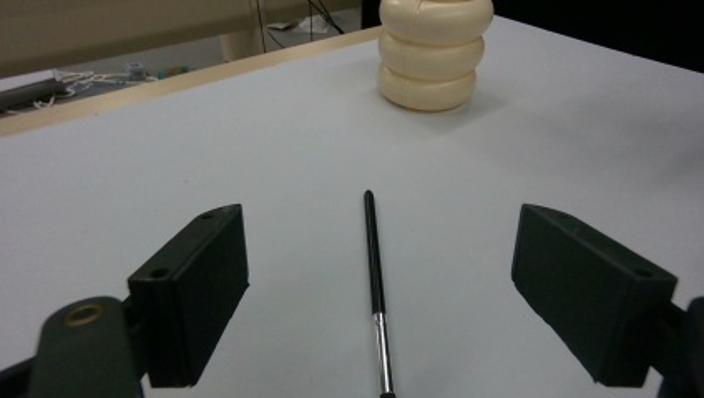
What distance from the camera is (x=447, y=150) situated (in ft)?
1.029

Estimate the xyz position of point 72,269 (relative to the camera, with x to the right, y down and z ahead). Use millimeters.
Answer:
(-175, 44, 223)

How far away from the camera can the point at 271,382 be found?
17.2cm

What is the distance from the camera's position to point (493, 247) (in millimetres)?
232

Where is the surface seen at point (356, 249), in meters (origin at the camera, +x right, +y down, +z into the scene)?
(0.003, 0.032, 0.233)

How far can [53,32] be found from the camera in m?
1.110

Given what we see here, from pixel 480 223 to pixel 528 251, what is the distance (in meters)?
0.158

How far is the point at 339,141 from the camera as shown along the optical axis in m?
0.325

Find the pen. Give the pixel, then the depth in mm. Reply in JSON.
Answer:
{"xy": [374, 274], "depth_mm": 215}

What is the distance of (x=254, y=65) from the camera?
1.622 ft

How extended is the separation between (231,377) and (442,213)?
0.546 feet

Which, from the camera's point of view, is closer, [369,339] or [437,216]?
[369,339]

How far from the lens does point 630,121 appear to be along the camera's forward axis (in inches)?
13.56

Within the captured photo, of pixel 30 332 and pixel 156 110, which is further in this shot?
pixel 156 110

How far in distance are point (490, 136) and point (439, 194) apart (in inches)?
3.90

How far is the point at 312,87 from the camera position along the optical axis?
410 mm

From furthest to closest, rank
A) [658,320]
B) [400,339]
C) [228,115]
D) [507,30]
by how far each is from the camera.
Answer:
1. [507,30]
2. [228,115]
3. [400,339]
4. [658,320]

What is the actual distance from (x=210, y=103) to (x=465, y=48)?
26.4 centimetres
